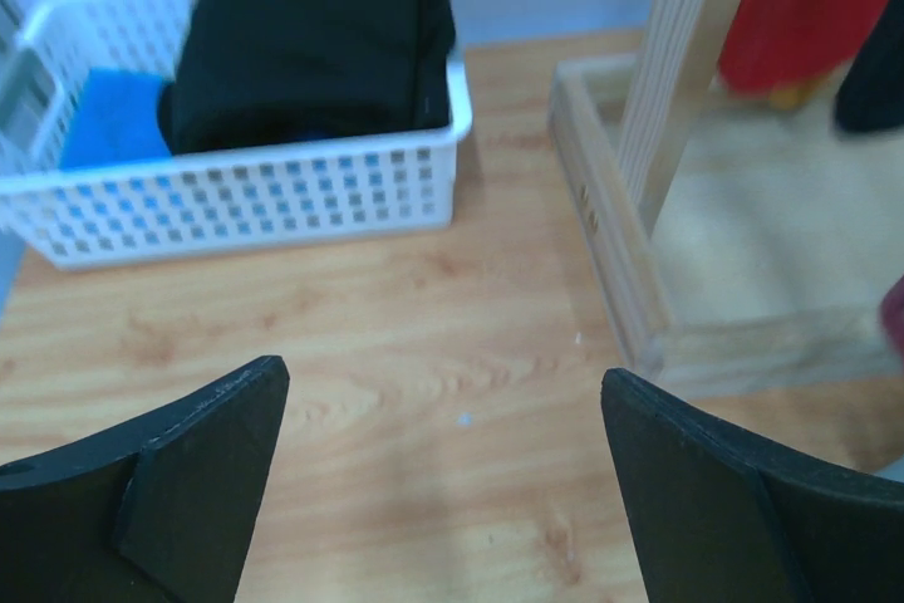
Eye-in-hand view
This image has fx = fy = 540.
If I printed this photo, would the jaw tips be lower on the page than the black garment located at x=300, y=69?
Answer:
Yes
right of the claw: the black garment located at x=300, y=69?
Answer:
No
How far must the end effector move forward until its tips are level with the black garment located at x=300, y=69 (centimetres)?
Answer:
About 21.1 centimetres
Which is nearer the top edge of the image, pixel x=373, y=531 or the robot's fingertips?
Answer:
The robot's fingertips
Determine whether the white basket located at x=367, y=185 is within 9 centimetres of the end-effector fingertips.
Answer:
No
